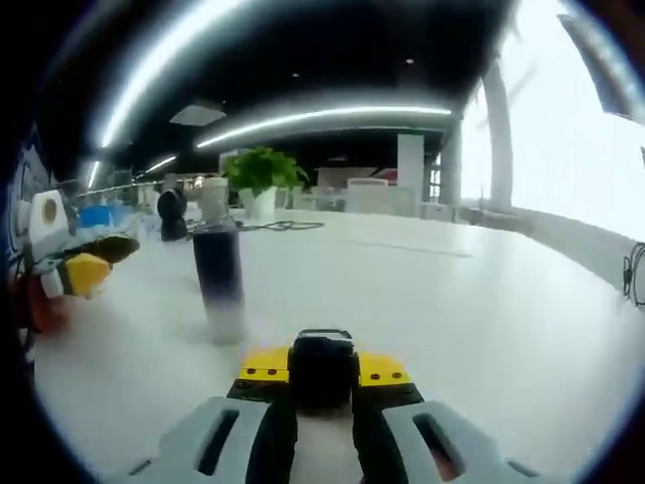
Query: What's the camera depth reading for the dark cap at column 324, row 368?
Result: Somewhere near 9.0 cm.
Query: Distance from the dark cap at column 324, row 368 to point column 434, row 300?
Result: That's roughly 16.4 cm.
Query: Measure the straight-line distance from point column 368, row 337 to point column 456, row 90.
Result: It comes to 371.3 cm.
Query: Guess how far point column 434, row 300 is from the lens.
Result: Approximately 20.7 cm.
